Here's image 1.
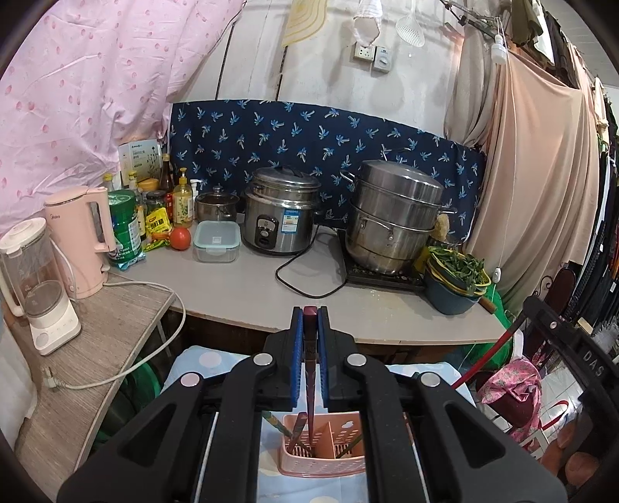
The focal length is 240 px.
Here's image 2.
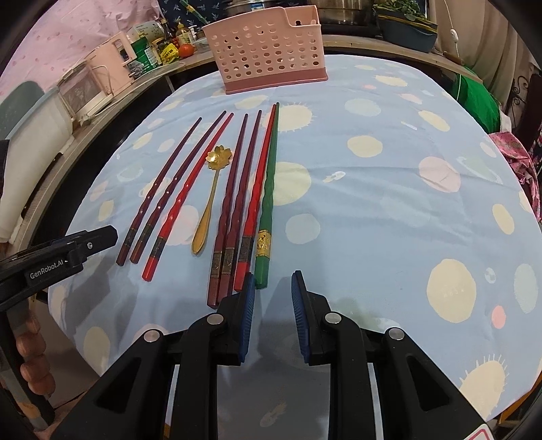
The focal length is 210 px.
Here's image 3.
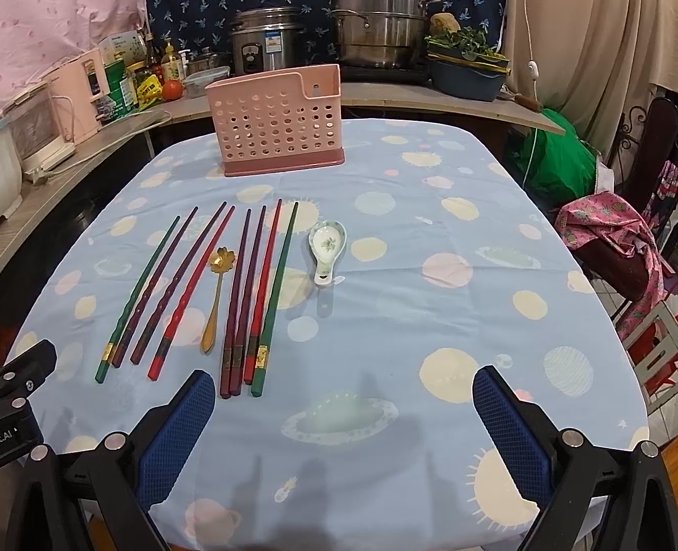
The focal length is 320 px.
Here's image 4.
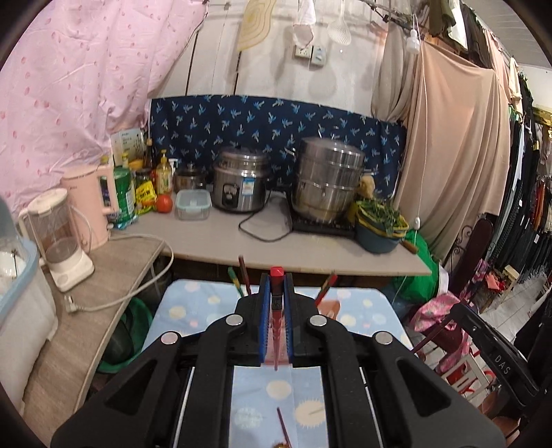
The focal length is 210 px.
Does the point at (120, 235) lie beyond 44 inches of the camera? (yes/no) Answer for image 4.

No

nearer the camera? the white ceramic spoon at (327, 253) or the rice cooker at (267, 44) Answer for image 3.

The white ceramic spoon

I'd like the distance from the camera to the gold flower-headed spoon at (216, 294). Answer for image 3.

~11.1 inches

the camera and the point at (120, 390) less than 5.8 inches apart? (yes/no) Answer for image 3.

No

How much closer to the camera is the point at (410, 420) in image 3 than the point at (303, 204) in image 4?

25.9 inches

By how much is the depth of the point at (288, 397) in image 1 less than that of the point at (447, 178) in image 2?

3.0 inches

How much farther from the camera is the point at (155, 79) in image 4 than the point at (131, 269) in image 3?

18.3 inches

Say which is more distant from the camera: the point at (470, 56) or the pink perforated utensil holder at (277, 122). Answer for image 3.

The point at (470, 56)

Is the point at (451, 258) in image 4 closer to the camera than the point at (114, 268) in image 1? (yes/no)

No

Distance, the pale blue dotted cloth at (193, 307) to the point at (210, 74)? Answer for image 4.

~45.2 inches

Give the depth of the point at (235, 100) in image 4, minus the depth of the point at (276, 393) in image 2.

32.6 inches

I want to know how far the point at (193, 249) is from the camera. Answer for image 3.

~12.8 inches

